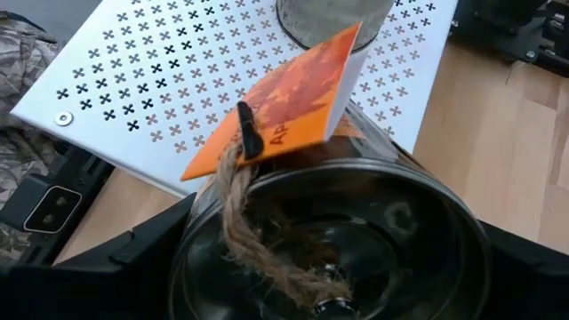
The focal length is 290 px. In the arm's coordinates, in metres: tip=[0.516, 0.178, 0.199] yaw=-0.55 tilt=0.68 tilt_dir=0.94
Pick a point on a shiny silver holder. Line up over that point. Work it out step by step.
Shiny silver holder: pixel (329, 236)
Where the gripper would land: (310, 207)
Gap right in the picture ~ -0.001 m
Gap up in the picture ~ -0.012 m
Picture right, in the arm's axes = (cos(yaw), sin(yaw)) = (cos(-0.55), sin(-0.55)) = (0.853, -0.523)
Picture up, in the arm's axes = (-sin(yaw), cos(yaw)) = (0.523, 0.853)
Move = gap right * picture right + gap up * picture up = -0.001 * (0.853, -0.523) + (-0.012) * (0.523, 0.853) = (-0.007, -0.010) m
Goal = tip + move = (0.516, 0.178) + (-0.007, -0.010) = (0.509, 0.168) m
Length of the move = sqrt((-0.007)**2 + (-0.010)**2) = 0.012 m
Lined up before moving (within 0.02 m)? 0.012 < 0.02, so yes
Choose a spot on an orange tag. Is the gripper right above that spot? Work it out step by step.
Orange tag: pixel (280, 101)
Where the gripper would land: (310, 207)
Gap right in the picture ~ -0.013 m
Gap up in the picture ~ 0.027 m
Picture right, in the arm's axes = (cos(yaw), sin(yaw)) = (cos(-0.55), sin(-0.55)) = (0.853, -0.523)
Picture up, in the arm's axes = (-sin(yaw), cos(yaw)) = (0.523, 0.853)
Move = gap right * picture right + gap up * picture up = -0.013 * (0.853, -0.523) + 0.027 * (0.523, 0.853) = (0.003, 0.030) m
Goal = tip + move = (0.516, 0.178) + (0.003, 0.030) = (0.519, 0.208) m
Length of the move = sqrt(0.003**2 + 0.030**2) = 0.030 m
Lined up (within 0.02 m)? 0.030 >= 0.02, so no
